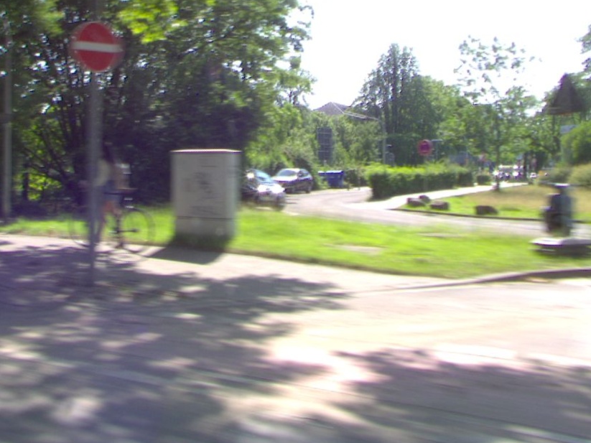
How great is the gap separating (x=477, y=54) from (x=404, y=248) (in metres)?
35.9

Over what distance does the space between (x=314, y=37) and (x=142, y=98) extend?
79.6 feet

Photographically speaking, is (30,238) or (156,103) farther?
(156,103)

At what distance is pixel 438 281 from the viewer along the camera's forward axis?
9.76m

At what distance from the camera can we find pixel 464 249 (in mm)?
12155

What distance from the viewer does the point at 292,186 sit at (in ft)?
148

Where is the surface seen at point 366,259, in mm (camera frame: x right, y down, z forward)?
(975, 509, 10575)

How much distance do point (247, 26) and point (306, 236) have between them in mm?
19957

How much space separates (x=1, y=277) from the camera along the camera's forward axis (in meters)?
8.26

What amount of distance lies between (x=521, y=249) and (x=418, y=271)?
2.75 meters

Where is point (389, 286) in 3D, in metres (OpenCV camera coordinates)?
(1.13, 0.77, 9.31)

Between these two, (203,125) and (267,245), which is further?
(203,125)

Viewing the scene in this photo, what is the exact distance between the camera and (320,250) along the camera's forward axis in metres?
10.9

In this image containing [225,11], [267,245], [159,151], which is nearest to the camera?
[267,245]

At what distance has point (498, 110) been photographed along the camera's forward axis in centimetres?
4441

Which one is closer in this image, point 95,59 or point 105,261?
point 95,59

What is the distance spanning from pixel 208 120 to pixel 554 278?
14.0 m

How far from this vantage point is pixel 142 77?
2072 cm

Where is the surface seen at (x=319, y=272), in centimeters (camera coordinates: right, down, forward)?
(30, 66, 996)

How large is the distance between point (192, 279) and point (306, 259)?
2.09 metres

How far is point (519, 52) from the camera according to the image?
42526 millimetres

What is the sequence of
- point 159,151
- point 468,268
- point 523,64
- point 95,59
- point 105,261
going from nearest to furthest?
1. point 95,59
2. point 105,261
3. point 468,268
4. point 159,151
5. point 523,64

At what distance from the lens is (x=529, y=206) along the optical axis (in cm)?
3076
